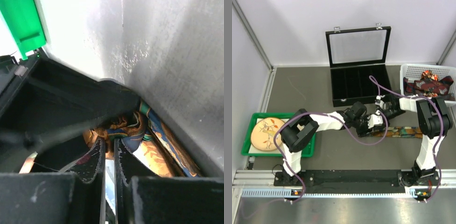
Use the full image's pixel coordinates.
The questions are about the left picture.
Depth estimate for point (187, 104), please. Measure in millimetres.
101 mm.
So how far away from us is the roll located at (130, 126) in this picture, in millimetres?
Looks like 142 mm.
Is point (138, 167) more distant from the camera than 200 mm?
no
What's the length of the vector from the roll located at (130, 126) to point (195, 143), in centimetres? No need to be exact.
Somewhere around 5 cm.
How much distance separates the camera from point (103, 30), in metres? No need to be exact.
Close to 0.15 m.
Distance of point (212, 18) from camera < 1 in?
no
